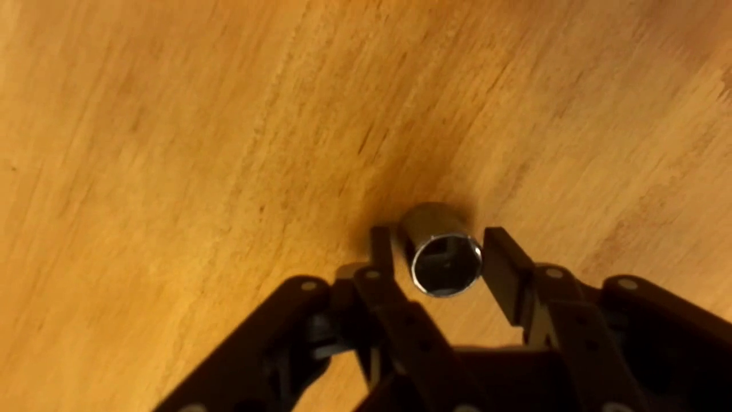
nearer item, the surface at (x=567, y=258) vs the small shiny metal cylinder at (x=442, y=252) = the small shiny metal cylinder at (x=442, y=252)
distant one of the surface at (x=639, y=209), the surface at (x=294, y=114) = the surface at (x=639, y=209)
the surface at (x=150, y=213) z-depth = 0.154 meters
the surface at (x=681, y=48) depth = 0.152 meters
